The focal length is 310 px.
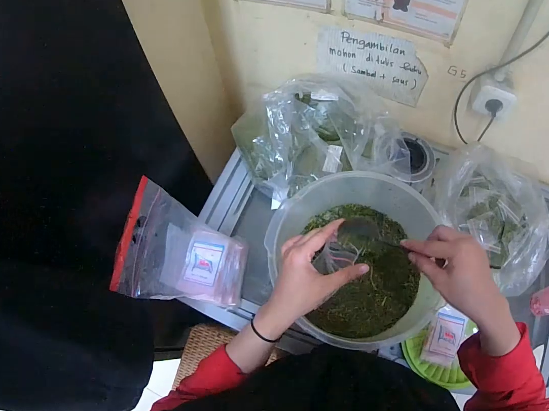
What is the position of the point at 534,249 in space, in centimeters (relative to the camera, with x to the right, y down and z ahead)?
(44.2, 9.2, 40.0)

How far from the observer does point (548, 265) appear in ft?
1.726

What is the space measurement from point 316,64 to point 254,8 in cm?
19.0

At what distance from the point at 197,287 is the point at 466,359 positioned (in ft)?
1.441

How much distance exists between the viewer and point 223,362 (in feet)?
1.135

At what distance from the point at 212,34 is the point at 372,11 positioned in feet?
1.337

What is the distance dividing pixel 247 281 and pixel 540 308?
0.629 metres

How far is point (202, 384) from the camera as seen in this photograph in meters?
0.342

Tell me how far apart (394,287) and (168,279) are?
379mm

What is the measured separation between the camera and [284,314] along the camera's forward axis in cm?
33.1

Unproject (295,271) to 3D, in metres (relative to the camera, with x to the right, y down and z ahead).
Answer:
(0.022, 0.073, 0.338)

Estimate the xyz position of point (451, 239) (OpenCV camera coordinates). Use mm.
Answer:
(183, 40, 289)

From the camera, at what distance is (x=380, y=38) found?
1.704 feet

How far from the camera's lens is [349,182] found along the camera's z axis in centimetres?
56.8

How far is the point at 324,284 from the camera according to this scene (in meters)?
0.333

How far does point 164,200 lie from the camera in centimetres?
53.0

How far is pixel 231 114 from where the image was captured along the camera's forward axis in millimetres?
918
